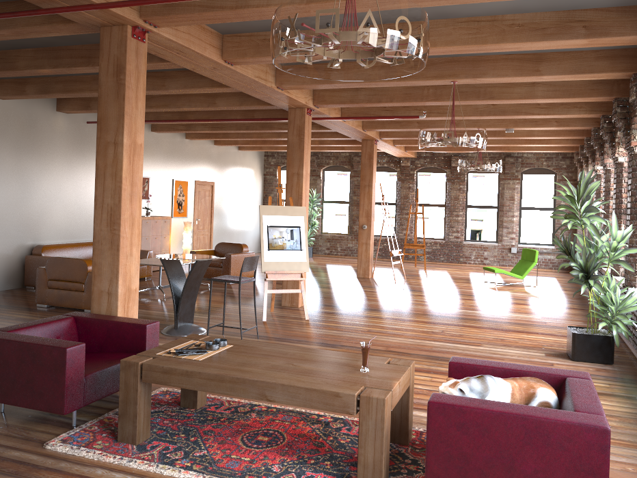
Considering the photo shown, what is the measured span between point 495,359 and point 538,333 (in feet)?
5.93

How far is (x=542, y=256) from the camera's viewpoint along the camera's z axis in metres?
16.9

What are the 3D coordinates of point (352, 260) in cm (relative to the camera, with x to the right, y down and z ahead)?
(100, 62, 1798)

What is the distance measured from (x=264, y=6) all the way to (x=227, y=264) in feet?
25.5

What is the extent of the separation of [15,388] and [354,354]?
7.66 feet

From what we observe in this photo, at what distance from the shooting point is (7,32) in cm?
558

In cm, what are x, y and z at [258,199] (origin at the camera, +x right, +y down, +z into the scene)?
(-191, -127, 1925)

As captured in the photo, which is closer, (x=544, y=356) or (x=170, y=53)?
(x=170, y=53)

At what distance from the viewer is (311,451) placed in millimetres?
3942

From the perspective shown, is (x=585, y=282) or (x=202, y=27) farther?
(x=585, y=282)

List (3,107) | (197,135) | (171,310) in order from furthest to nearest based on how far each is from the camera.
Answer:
(197,135), (3,107), (171,310)

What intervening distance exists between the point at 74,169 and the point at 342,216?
929 cm

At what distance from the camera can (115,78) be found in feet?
16.8

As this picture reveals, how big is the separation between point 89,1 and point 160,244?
30.8 feet

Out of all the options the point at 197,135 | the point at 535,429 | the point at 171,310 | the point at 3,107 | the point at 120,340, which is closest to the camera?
the point at 535,429

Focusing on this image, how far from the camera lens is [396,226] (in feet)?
59.9

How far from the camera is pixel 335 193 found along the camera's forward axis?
62.2 ft

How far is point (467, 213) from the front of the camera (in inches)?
695

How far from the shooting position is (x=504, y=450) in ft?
10.1

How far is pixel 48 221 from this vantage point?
10814 mm

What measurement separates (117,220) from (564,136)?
9.79 m

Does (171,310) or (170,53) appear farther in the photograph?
(171,310)

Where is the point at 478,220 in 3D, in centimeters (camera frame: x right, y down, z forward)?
(461, -54, 1757)
